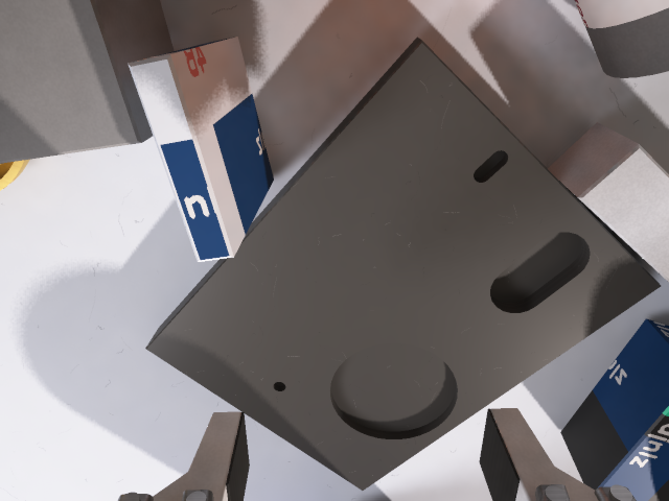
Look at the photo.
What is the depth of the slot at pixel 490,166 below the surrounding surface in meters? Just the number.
0.005
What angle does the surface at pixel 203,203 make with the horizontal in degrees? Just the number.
0
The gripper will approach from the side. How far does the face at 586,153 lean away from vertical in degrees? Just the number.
0
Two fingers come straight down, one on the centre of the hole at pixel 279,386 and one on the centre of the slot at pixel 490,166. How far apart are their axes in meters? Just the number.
0.126
